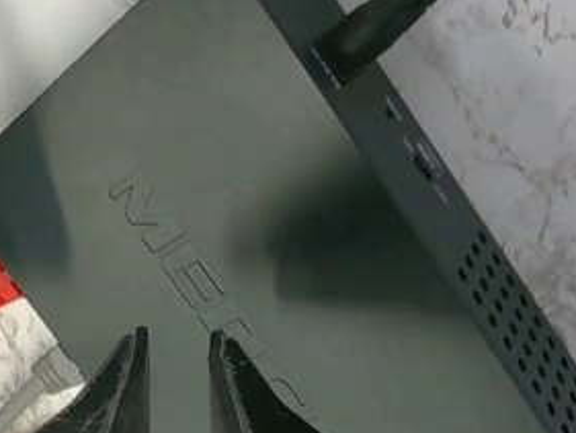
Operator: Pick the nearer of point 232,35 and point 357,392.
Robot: point 232,35
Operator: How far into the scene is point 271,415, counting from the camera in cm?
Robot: 10.4 centimeters
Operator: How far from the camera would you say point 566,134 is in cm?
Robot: 14.9 centimeters
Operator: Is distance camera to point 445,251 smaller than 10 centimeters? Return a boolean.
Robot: false
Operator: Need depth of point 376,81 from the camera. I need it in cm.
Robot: 15.3 centimeters
